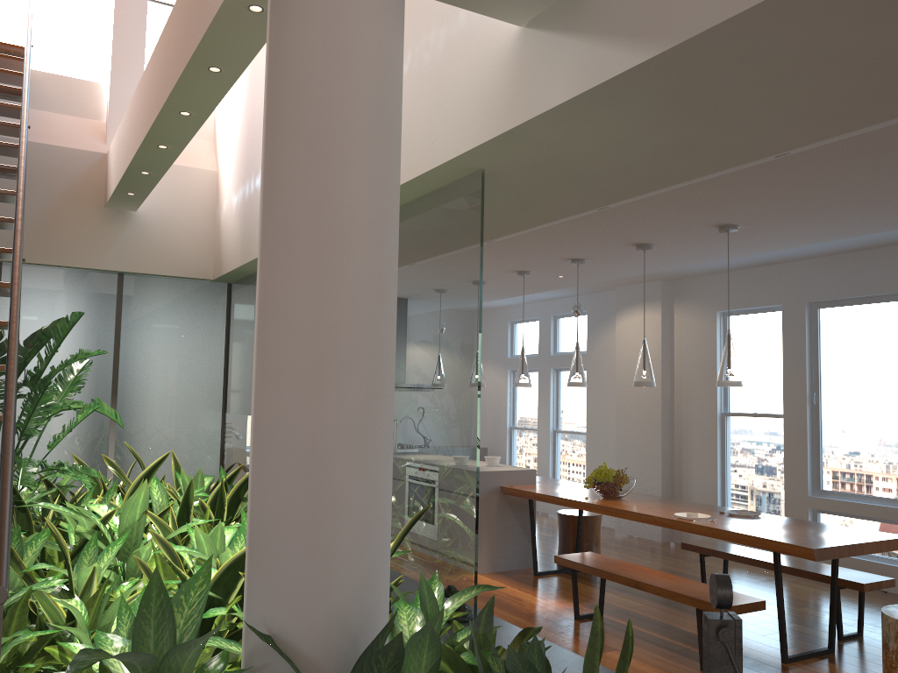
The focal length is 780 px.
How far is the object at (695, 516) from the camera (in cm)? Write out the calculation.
Opposite edges: (674, 514), (711, 518)
Physical span ≈ 23.5 cm
Span in pixels = sqrt((711 - 674)^2 + (518 - 514)^2) = 37 px
Distance = focal length * physical span / span in pixels = 780 * 23.5 / 37 = 495.4 cm
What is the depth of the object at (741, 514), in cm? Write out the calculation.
Opposite edges: (725, 512), (760, 514)
Physical span ≈ 23.1 cm
Span in pixels = sqrt((760 - 725)^2 + (514 - 512)^2) = 35 px
Distance = focal length * physical span / span in pixels = 780 * 23.1 / 35 = 514.8 cm
